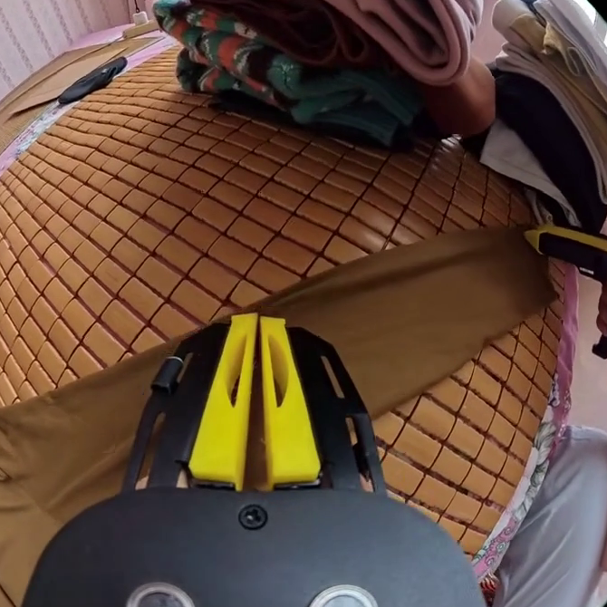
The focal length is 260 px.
camera-to-spot at pixel (207, 245) distance: 18.4 centimetres
lens-to-spot at pixel (345, 230) distance: 19.9 centimetres
the spot at pixel (467, 234) z distance from camera: 21.1 centimetres
